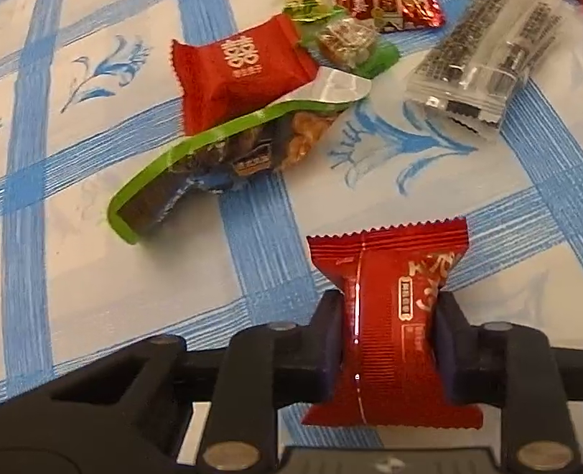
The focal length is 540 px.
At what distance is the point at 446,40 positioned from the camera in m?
0.21

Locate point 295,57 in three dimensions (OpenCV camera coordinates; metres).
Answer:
(0.000, -0.081, 0.234)

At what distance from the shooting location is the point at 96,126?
26.1 cm

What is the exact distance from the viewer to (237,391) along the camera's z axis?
0.269 ft

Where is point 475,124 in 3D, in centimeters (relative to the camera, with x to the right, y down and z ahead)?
(7.3, -4.5, 20.3)

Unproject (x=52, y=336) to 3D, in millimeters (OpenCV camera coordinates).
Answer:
(-103, 44, 211)

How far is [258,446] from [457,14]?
0.777ft

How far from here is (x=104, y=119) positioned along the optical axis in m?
0.26

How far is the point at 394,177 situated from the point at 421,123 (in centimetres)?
2.9

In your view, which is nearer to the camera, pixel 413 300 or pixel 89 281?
pixel 413 300

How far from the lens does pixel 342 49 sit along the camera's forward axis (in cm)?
22.1

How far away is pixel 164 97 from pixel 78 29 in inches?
4.37

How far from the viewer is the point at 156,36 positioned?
283 millimetres

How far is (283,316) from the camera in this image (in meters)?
0.19

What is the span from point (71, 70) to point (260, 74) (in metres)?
0.14

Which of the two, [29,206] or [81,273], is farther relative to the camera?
[29,206]

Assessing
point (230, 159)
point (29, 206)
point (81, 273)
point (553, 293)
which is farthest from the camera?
point (29, 206)

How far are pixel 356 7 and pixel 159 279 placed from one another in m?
0.15

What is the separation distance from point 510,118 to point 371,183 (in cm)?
6.6

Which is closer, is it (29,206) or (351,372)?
(351,372)

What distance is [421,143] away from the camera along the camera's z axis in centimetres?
21.0

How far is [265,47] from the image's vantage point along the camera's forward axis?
0.23 m

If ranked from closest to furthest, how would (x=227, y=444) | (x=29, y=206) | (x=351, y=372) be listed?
(x=227, y=444) < (x=351, y=372) < (x=29, y=206)
